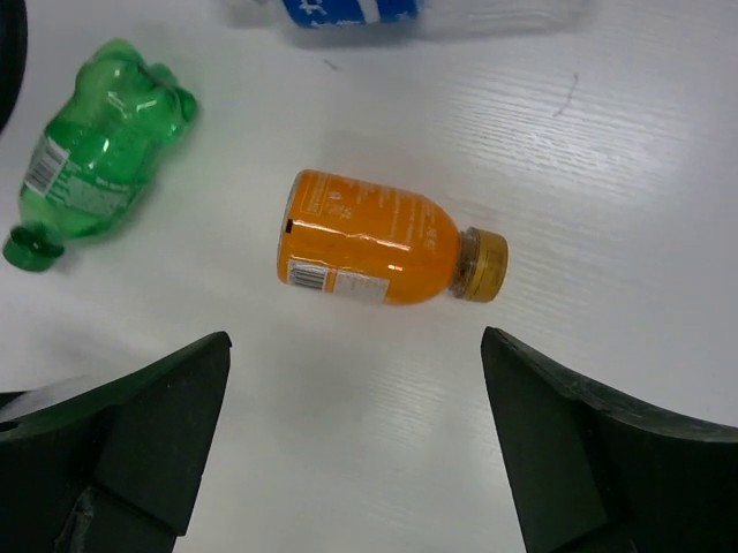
Would you say my fingertips are to the left of the green bottle at pixel x=98, y=152?
[1] No
[2] Yes
Answer: [1]
Is the orange-filled bottle at pixel x=362, y=241 found to the left or right of the green bottle at pixel x=98, y=152 in this wrist-cam image?
[1] left
[2] right
Answer: [2]
Which way, up or down in the image, would the green bottle at pixel x=98, y=152 have to slide to end up at the orange-filled bottle at pixel x=362, y=241?
[1] down
[2] up
Answer: [1]
